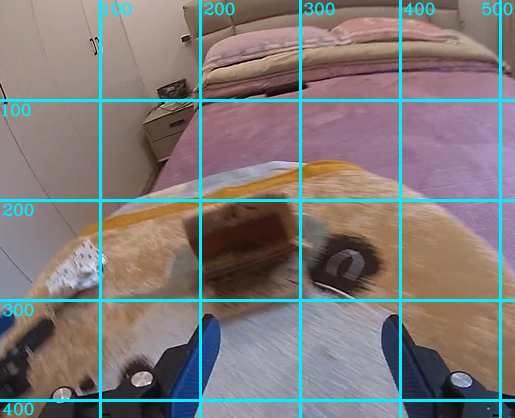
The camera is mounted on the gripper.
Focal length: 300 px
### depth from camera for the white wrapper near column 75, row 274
26.2 centimetres.

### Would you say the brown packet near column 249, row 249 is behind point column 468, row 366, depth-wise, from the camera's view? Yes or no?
Yes.

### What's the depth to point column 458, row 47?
114.3 centimetres.

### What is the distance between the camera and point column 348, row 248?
21.1 centimetres.

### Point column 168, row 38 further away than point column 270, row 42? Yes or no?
Yes.

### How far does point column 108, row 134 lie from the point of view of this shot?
159.6 centimetres.

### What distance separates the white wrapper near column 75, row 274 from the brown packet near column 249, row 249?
19.5 centimetres.

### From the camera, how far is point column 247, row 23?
166.4 centimetres.

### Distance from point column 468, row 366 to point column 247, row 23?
203.9 centimetres.

